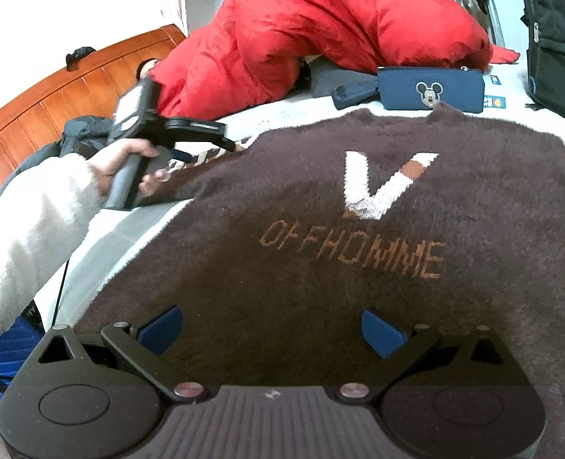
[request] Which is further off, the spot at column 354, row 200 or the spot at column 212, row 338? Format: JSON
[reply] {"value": "spot at column 354, row 200"}
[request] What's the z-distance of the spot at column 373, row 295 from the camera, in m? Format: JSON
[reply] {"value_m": 0.164}
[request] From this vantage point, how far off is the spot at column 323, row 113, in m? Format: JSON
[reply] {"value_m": 0.537}
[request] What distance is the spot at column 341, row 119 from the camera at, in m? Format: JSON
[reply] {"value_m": 0.405}
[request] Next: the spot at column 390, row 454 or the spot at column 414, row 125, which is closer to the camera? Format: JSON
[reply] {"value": "spot at column 390, row 454"}
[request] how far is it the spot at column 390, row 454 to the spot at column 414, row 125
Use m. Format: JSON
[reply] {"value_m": 0.378}
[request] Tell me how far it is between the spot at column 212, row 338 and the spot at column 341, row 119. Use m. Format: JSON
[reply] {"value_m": 0.363}
